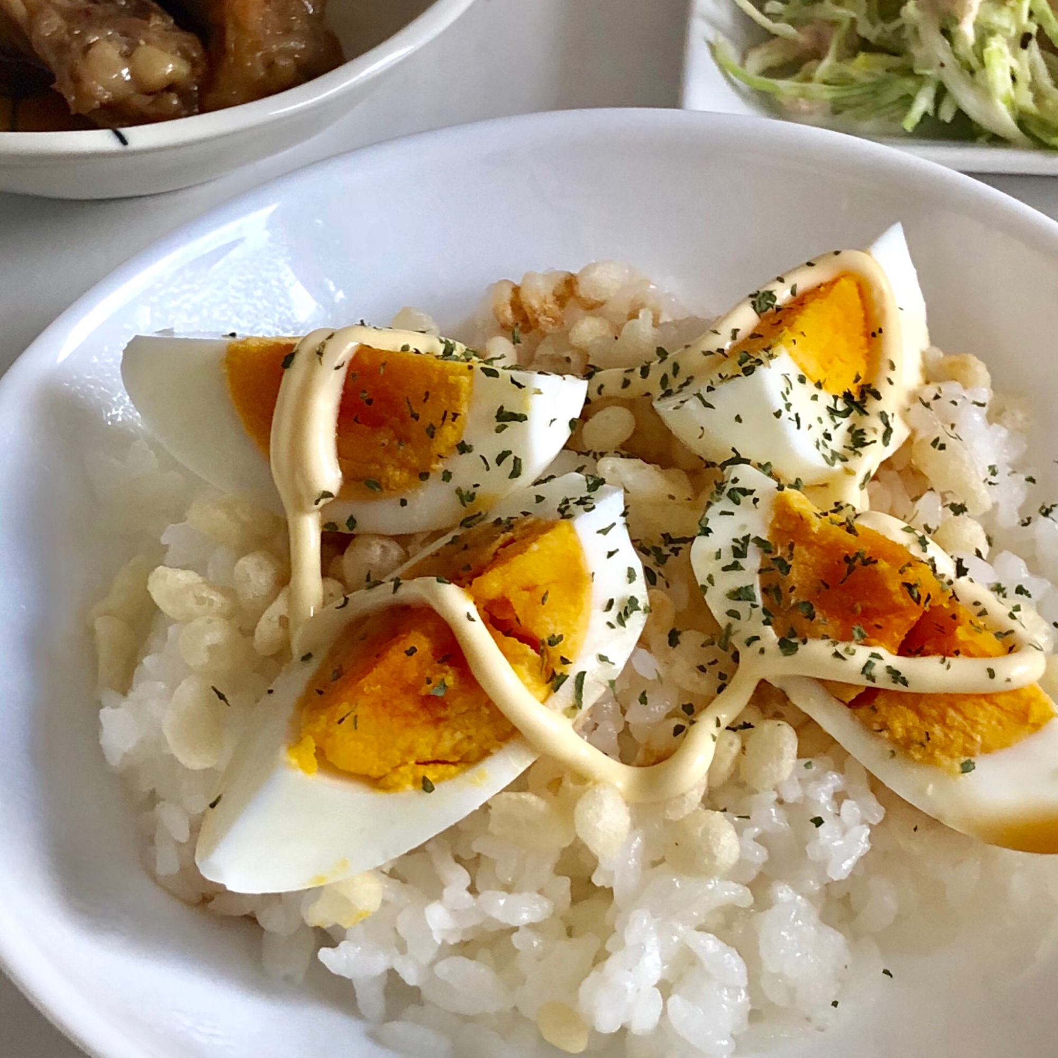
Can you estimate how wide the boiled egg wedge near (x=385, y=422) actually is? (Unit: mm) No need to be exact. Answer: Roughly 24 mm.
Longest visible extent of the boiled egg wedge near (x=385, y=422)? (Unit: mm) No need to be exact. Answer: Roughly 51 mm.
Distance of the boiled egg wedge near (x=385, y=422) from the lens? (Unit: mm) No need to be exact. Answer: Roughly 185 mm.
